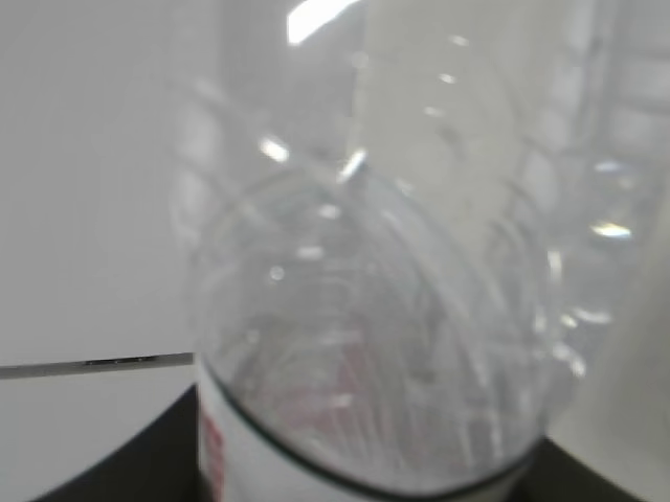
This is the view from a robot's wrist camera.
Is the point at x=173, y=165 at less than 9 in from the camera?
No.
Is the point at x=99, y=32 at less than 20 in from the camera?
Yes.
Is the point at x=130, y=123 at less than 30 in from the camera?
Yes.
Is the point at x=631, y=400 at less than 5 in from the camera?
No.
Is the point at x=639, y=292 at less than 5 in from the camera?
No.
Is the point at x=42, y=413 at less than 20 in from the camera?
Yes.
